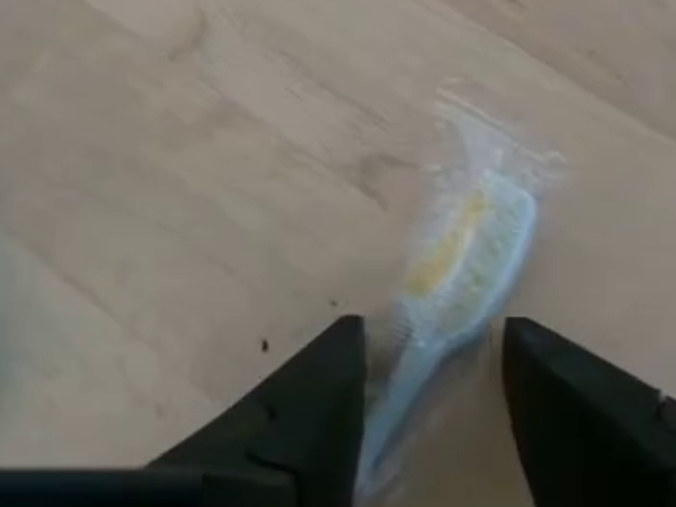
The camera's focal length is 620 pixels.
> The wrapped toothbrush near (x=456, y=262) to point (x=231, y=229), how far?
About 4.0 cm
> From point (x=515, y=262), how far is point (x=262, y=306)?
About 4.5 cm
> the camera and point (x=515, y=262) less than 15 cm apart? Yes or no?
Yes
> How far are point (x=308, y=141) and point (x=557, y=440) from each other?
About 6.7 cm
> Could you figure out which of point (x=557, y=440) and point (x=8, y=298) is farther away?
Point (x=8, y=298)
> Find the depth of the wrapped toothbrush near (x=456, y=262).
About 10.9 cm
